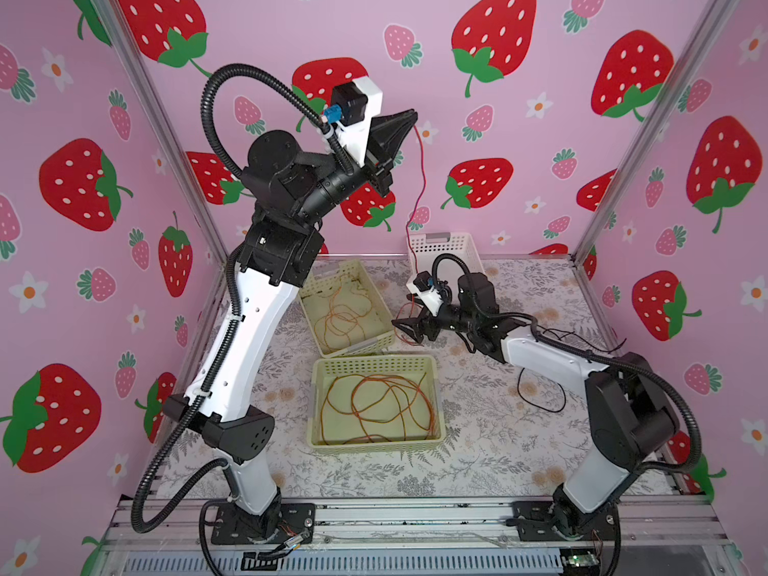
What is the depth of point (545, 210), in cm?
114.1
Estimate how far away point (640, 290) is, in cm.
97.6
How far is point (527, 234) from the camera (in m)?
1.208
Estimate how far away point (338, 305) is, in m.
1.119
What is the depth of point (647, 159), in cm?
96.5
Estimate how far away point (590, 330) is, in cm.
106.0
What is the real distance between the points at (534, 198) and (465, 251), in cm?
26.0
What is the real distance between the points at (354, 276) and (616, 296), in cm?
77.5
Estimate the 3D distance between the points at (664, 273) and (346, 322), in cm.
80.3
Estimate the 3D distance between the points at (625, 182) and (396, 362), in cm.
80.0
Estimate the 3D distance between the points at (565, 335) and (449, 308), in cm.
45.9
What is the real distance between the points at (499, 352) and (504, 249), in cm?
67.0
